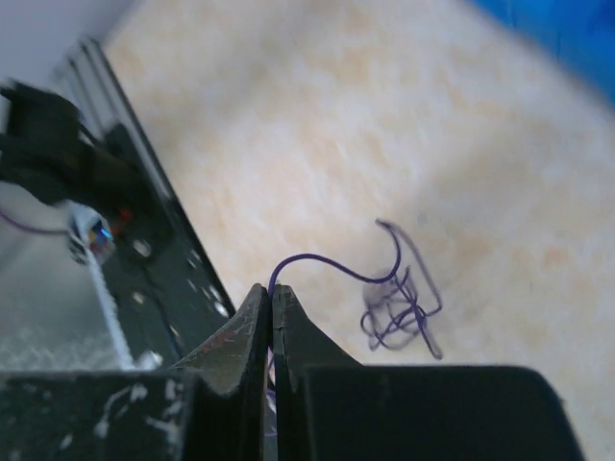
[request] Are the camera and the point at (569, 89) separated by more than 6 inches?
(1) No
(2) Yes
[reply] (2) Yes
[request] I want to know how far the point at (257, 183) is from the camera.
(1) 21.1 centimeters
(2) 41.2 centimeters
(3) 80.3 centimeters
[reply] (2) 41.2 centimeters
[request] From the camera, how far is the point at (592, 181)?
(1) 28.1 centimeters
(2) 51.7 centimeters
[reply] (1) 28.1 centimeters
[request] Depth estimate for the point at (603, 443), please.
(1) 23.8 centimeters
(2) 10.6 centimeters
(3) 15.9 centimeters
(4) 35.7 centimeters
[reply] (1) 23.8 centimeters
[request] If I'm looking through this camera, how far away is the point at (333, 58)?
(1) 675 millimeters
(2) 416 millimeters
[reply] (2) 416 millimeters
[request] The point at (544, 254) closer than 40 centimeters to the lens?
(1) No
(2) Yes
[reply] (2) Yes
